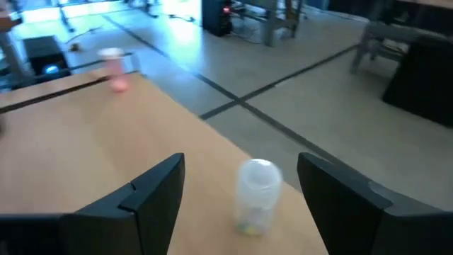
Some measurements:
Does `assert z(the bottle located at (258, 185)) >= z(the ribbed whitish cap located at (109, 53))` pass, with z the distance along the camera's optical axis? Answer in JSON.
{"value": "no"}
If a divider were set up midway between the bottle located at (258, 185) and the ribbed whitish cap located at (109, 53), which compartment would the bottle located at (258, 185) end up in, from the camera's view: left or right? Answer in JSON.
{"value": "right"}
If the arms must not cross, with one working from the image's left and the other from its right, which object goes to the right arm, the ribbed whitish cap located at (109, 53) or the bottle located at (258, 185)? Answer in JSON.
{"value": "the bottle"}
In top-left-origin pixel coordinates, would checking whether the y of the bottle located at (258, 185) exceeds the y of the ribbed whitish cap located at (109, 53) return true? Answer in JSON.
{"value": "yes"}
